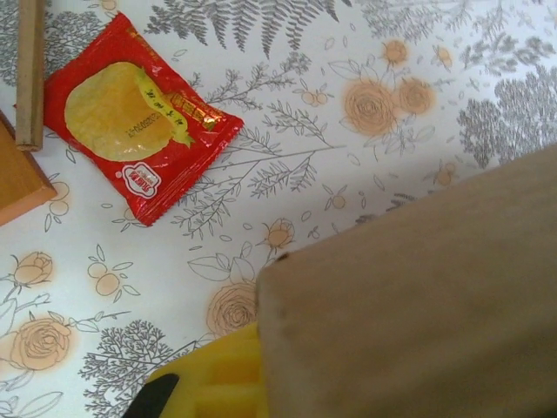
<question>How far should the jaws open to grab the red snack packet at (118,104) in cm? Digits only.</question>
<answer>10.3</answer>
<question>What depth would a depth sensor at the camera report for the red snack packet at (118,104) in cm? Digits only.</question>
<answer>19.2</answer>
